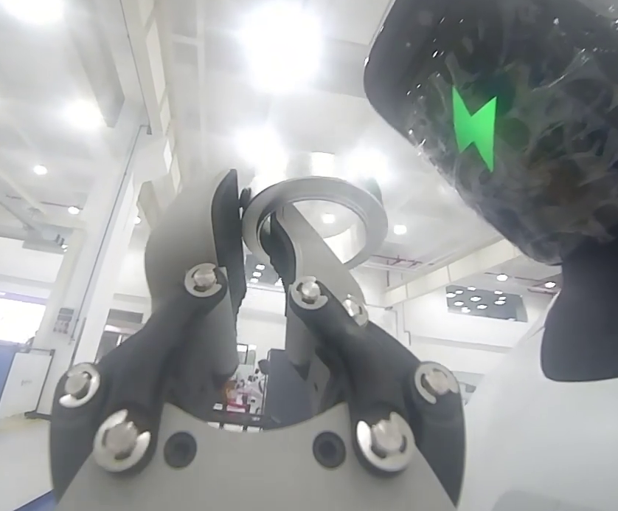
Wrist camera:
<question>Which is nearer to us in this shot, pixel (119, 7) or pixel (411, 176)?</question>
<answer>Pixel (119, 7).</answer>
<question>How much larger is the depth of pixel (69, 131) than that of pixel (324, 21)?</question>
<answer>Around 2.4 ft.</answer>
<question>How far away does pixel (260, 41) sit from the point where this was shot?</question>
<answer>Around 16.2 ft.</answer>
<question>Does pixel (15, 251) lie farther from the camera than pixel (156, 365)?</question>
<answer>Yes.</answer>
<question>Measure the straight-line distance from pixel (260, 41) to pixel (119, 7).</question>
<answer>Around 6.7 ft.</answer>
